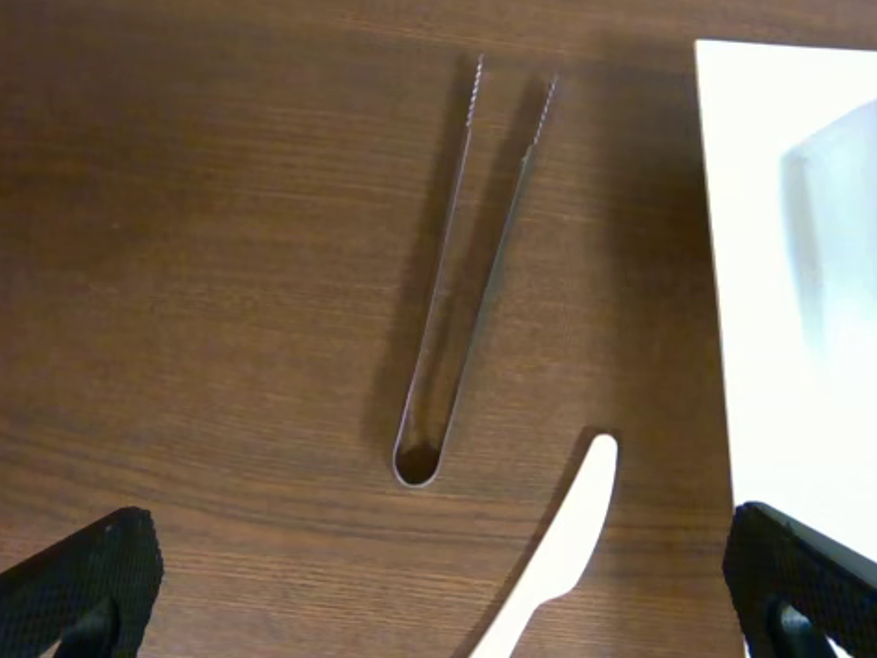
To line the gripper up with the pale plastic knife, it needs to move 5 centimeters right.
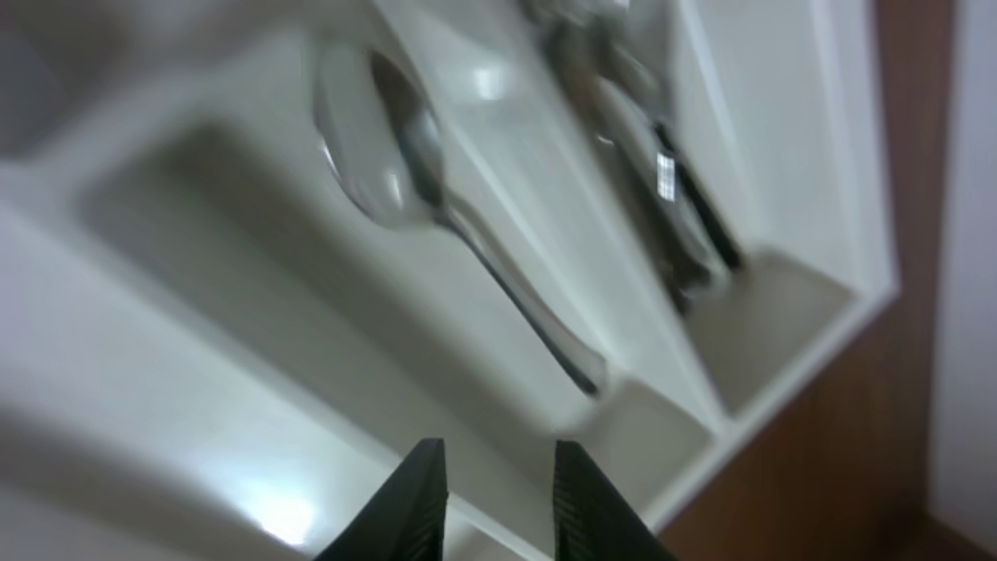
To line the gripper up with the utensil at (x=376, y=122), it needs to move 4 centimeters left.
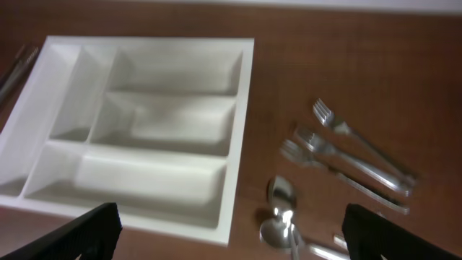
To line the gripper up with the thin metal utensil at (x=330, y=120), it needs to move 17 centimeters right.
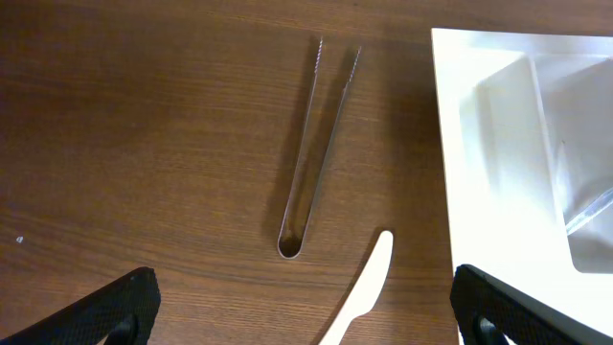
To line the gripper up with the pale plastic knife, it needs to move 5 centimeters right.
